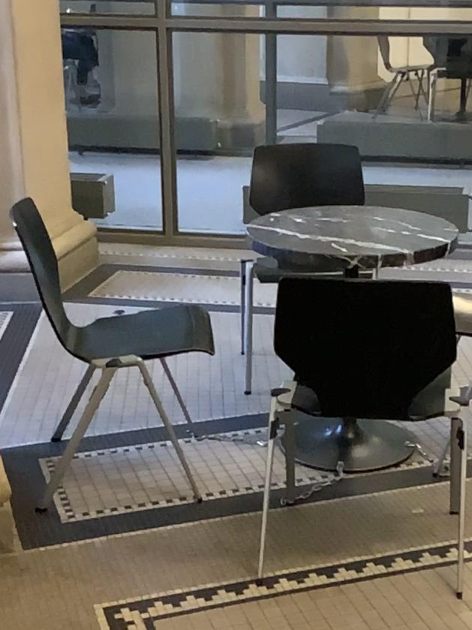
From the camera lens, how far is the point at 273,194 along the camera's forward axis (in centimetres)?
433

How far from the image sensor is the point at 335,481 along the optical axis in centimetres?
340

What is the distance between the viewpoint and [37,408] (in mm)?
4186

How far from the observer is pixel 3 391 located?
4.34 metres

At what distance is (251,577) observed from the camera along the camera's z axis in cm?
301

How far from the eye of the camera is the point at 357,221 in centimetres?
367

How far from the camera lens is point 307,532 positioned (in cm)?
324

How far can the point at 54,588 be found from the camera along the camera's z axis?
2.98m

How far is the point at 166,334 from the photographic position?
12.8 feet
